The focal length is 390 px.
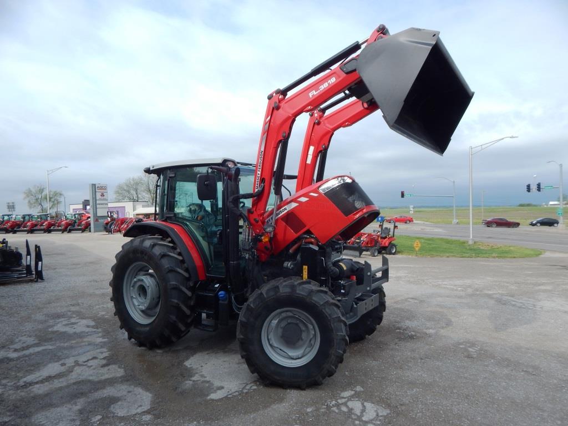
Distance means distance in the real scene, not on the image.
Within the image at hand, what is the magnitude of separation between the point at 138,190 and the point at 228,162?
244 ft

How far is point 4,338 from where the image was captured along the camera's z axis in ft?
19.0

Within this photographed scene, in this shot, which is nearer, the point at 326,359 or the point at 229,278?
the point at 326,359

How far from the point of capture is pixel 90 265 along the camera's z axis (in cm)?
1361

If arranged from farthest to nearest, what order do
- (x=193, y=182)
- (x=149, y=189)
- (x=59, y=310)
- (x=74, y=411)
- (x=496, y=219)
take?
(x=149, y=189) → (x=496, y=219) → (x=59, y=310) → (x=193, y=182) → (x=74, y=411)

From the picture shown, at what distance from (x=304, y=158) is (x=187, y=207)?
5.79 ft

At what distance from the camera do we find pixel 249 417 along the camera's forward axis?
11.5 feet

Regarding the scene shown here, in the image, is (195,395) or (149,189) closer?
(195,395)

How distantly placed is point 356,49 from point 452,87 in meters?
1.18

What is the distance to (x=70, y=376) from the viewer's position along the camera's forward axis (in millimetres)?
4418

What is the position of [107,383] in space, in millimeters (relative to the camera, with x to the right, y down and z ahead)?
(-1903, 1831, 4234)

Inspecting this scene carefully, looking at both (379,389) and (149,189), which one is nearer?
(379,389)

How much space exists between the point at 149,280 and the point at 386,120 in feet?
11.4

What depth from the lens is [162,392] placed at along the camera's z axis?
3994mm

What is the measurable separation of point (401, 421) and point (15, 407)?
3.58 m

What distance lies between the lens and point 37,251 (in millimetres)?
10625

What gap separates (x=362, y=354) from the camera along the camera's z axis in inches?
197

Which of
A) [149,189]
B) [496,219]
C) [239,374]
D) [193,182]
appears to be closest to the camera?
[239,374]

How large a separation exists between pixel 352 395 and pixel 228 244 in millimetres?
2139

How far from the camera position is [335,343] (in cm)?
383

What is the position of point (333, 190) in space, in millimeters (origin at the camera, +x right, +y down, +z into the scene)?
(565, -256, 4477)

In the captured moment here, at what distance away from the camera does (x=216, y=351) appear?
5.10 metres

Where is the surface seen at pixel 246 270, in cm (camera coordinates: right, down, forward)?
(-47, 71, 489)
